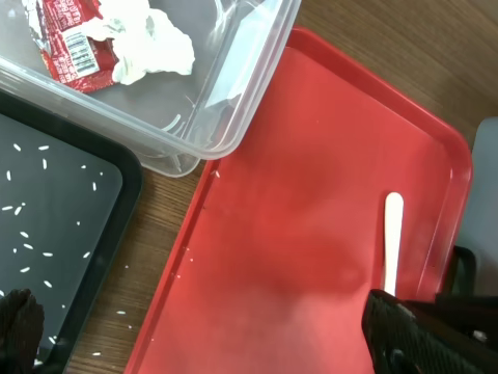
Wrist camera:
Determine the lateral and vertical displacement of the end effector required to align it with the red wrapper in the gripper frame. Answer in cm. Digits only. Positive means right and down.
(-8.8, -4.8)
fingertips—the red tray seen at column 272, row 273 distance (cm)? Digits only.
23.0
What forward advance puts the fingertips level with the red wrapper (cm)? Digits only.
18.9
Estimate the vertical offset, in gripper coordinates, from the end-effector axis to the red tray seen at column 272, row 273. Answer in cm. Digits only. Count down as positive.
13.6
